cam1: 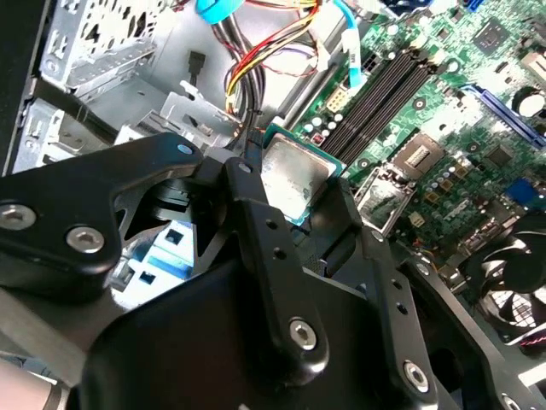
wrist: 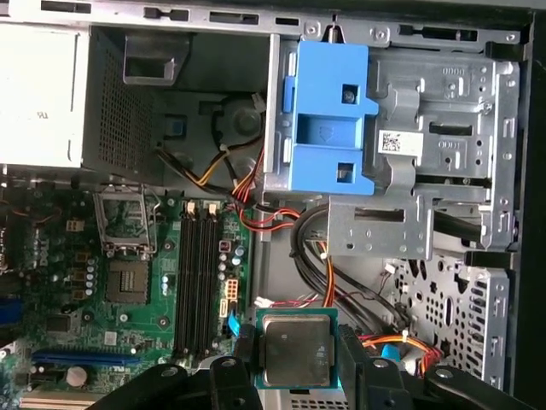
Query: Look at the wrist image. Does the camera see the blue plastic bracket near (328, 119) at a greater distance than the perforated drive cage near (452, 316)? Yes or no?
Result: no
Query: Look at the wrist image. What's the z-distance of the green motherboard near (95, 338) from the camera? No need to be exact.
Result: 330mm
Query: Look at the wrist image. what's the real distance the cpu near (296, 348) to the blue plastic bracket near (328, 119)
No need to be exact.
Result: 121mm
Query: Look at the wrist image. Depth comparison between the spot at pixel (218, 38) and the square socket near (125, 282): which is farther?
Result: the square socket near (125, 282)
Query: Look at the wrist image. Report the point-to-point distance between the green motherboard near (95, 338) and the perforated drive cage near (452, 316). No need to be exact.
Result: 321mm
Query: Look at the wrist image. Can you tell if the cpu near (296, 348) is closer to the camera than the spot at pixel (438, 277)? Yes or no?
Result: yes
